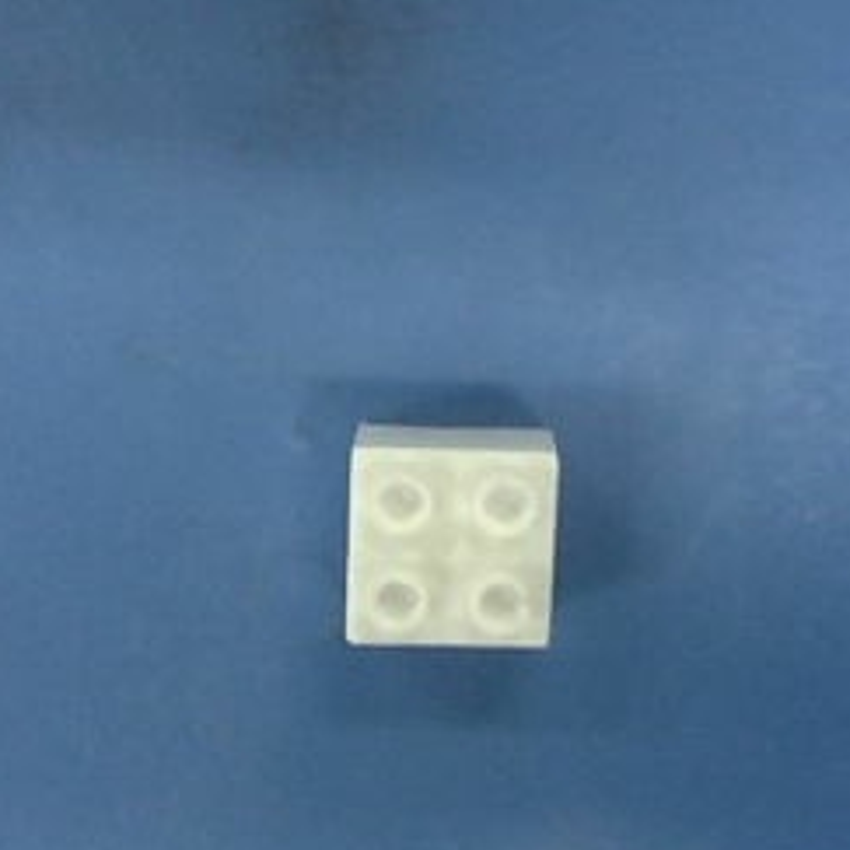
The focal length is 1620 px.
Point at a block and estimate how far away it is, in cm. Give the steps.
Pixel: (449, 543)
Edge pixels: (448, 645), (456, 428)
Size in pixels = sqrt((456 - 448)^2 + (645 - 428)^2) = 217 px
Actual size ≈ 3.4 cm
Distance from the camera = focal length * actual size / size in pixels = 1620 * 3.4 / 217 = 25.4 cm
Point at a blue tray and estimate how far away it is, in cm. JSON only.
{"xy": [106, 12], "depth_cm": 25.4}
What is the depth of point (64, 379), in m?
0.264
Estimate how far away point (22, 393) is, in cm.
26.4
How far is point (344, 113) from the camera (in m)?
0.259
